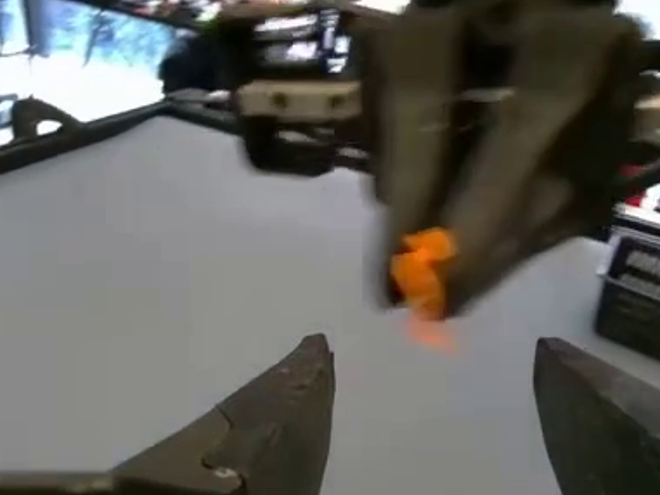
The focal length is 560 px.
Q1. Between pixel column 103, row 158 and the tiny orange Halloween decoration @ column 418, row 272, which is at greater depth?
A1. Pixel column 103, row 158

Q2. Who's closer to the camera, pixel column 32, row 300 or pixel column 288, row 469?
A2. Pixel column 288, row 469

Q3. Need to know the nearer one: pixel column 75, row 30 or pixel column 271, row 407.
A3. Pixel column 271, row 407

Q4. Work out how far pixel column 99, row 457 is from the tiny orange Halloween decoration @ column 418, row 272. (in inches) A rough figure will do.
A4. 9 inches

